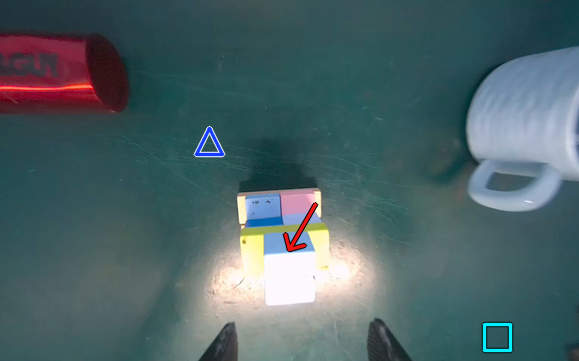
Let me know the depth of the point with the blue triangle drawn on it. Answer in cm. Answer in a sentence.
The point with the blue triangle drawn on it sits about 22.0 cm away.
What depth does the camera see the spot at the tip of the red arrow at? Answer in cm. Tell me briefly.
Roughly 14.2 cm.
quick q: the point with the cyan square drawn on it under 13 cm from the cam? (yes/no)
no
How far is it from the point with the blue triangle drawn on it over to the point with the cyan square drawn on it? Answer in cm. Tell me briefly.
Just about 40.3 cm.
